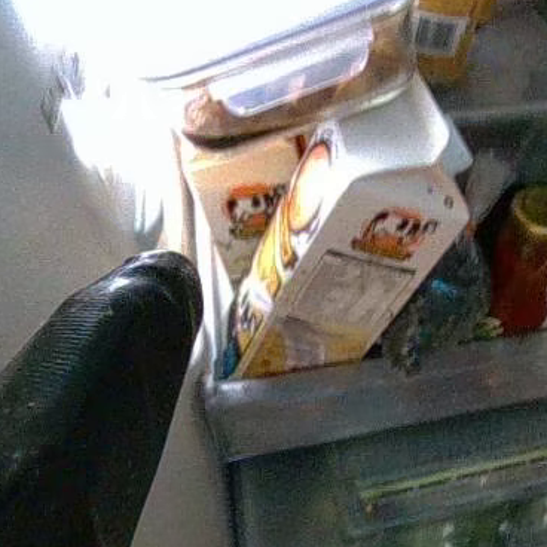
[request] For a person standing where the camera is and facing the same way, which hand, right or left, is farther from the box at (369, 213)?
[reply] left
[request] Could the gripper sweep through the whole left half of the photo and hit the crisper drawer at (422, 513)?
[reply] no
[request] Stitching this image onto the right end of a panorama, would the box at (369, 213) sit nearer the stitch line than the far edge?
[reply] no
